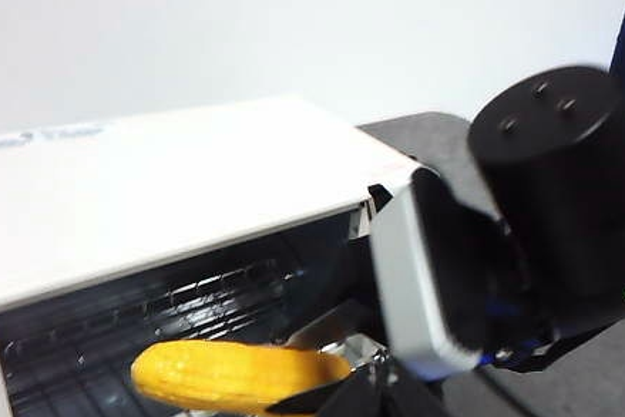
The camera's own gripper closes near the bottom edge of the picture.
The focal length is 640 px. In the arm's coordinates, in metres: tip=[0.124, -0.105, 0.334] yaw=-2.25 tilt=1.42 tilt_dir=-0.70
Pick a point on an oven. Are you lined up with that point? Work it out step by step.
Oven: pixel (131, 191)
Going straight down, the gripper lands: below the picture
Gap right in the picture ≈ -0.150 m
Gap up in the picture ≈ 0.291 m
Picture right, in the arm's axes = (cos(yaw), sin(yaw)) = (cos(-2.25), sin(-2.25)) = (-0.628, -0.778)
Picture up, in the arm's axes = (-sin(yaw), cos(yaw)) = (0.778, -0.628)
Move = gap right × picture right + gap up × picture up = -0.150 × (-0.628, -0.778) + 0.291 × (0.778, -0.628) = (0.321, -0.066) m
Goal = tip + move = (0.124, -0.105) + (0.321, -0.066) = (0.445, -0.171) m
Length of the move = √(0.321² + (-0.066)²) = 0.328 m
Lined up (within 0.02 m)? 0.328 ≥ 0.02, so no
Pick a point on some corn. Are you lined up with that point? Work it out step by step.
Corn: pixel (237, 376)
Going straight down, the gripper lands: below the picture
Gap right in the picture ≈ -0.051 m
Gap up in the picture ≈ 0.120 m
Picture right, in the arm's axes = (cos(yaw), sin(yaw)) = (cos(-2.25), sin(-2.25)) = (-0.628, -0.778)
Picture up, in the arm's axes = (-sin(yaw), cos(yaw)) = (0.778, -0.628)
Move = gap right × picture right + gap up × picture up = -0.051 × (-0.628, -0.778) + 0.120 × (0.778, -0.628) = (0.125, -0.036) m
Goal = tip + move = (0.124, -0.105) + (0.125, -0.036) = (0.249, -0.141) m
Length of the move = √(0.125² + (-0.036)²) = 0.130 m
Lined up (within 0.02 m)? 0.130 ≥ 0.02, so no
